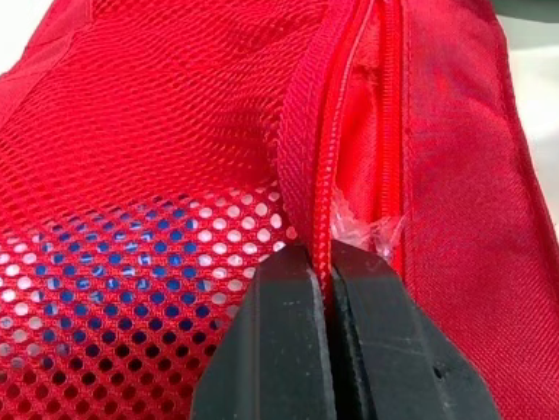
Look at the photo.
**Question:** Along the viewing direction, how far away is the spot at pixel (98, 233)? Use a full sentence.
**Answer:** In camera coordinates, the spot at pixel (98, 233) has a depth of 11.5 centimeters.

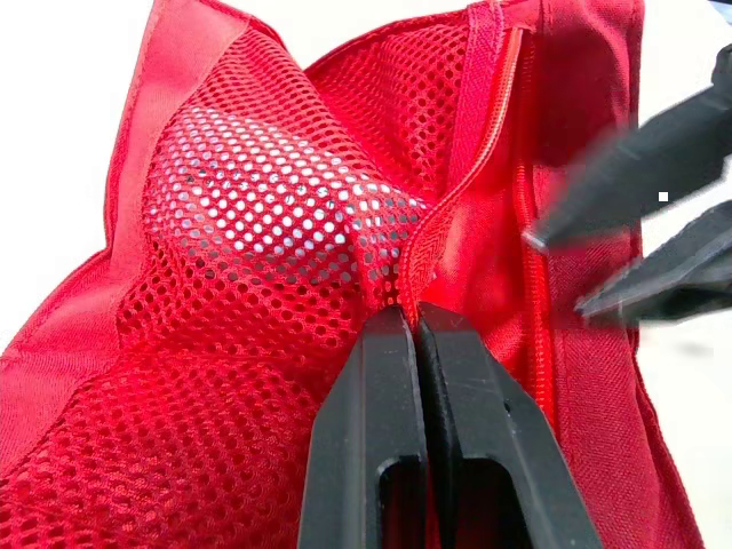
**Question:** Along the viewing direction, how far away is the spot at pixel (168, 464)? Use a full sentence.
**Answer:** In camera coordinates, the spot at pixel (168, 464) has a depth of 9.1 centimeters.

